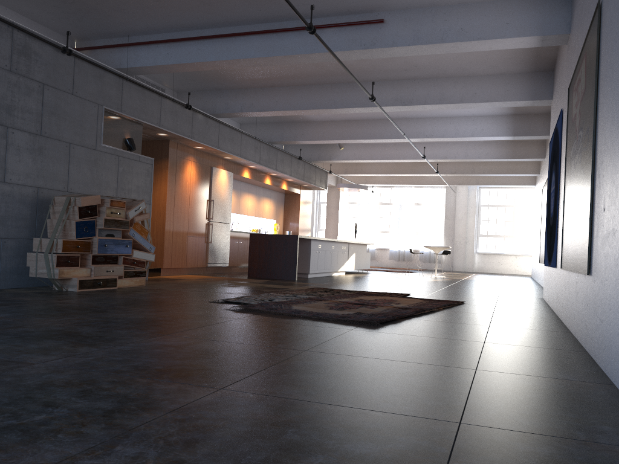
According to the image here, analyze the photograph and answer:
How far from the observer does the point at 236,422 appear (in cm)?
206

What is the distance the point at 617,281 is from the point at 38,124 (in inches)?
279

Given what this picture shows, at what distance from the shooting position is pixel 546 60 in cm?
881

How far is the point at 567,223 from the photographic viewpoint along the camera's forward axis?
579 cm

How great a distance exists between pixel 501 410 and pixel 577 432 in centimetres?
34

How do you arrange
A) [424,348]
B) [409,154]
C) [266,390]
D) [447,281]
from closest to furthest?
[266,390] < [424,348] < [447,281] < [409,154]

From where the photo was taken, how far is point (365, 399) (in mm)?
2469

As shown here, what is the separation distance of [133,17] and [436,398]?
24.7ft

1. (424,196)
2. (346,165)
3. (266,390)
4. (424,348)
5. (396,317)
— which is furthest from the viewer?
(424,196)

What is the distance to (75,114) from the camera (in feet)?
25.3

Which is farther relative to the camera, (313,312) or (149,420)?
(313,312)

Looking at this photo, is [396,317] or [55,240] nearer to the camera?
[396,317]

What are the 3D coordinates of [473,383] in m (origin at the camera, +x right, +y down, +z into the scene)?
(0.76, 0.75, 2.87)

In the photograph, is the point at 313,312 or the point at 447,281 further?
the point at 447,281

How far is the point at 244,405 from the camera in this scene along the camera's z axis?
7.48ft

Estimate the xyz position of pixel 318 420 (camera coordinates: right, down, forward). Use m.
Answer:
(-0.06, 0.70, 2.12)

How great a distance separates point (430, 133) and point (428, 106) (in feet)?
9.16

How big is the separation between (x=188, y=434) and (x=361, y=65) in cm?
855

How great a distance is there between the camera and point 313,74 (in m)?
10.1

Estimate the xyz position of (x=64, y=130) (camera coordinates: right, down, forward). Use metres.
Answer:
(-3.76, -1.59, 7.53)

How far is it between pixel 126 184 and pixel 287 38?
3.53m

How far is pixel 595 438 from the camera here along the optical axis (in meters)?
2.07

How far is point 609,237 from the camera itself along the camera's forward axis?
3.37 metres
